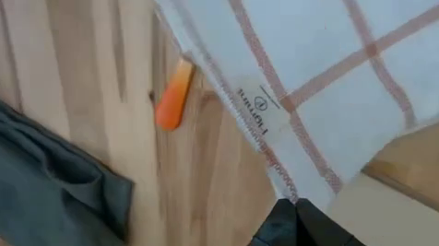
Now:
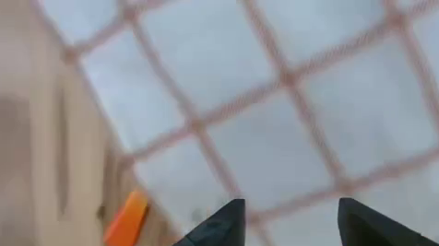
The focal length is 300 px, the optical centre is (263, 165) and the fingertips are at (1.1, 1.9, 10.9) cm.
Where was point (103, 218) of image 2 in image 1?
[153, 100]
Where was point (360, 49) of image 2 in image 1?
out of view
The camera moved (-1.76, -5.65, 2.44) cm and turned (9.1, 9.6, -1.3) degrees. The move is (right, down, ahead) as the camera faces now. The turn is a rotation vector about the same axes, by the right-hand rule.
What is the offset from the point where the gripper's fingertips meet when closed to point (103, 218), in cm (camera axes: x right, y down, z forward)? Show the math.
In image 1: (153, 100)
Lens distortion: small
Corrected for the turn = (153, 100) rotated by (-9.1, -9.6, 1.3) degrees = (96, 142)
Parallax in y = 142 - 218 = -76 px
Pixels from centre = 142 - 165 = -23 px
Depth = (focal length * move down - pixels from centre * move ahead) / parallax = (300 * (-5.65) - (-23) * 2.44) / (-76) = (-1695 - (-56.12)) / (-76) = -1638.88 / (-76) = 21.6 cm
Right of the camera = (x - centre x) * depth / focal length = (103 - 263) * 21.6 / 300 = -11.5 cm
Down from the camera = (y - centre y) * depth / focal length = (218 - 165) * 21.6 / 300 = 3.8 cm
Offset = (right, down, depth) - fingertips = (-11.5, 3.8, 21.6) - (1.1, 1.9, 10.9) = (-12.6, 1.9, 10.7) cm
Between the fingers? no
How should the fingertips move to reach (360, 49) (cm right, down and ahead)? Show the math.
In image 1: out of view, so can't triangulate
Depth: about 16.3 cm
Right of the camera = (x - centre x) * depth / focal length = (360 - 263) * 16.3 / 300 = 5.3 cm
Down from the camera = (y - centre y) * depth / focal length = (49 - 165) * 16.3 / 300 = -6.3 cm
Offset = (right, down, depth) - fingertips = (5.3, -6.3, 16.3) - (1.1, 1.9, 10.9) = (4.2, -8.2, 5.4) cm
Between the fingers? no
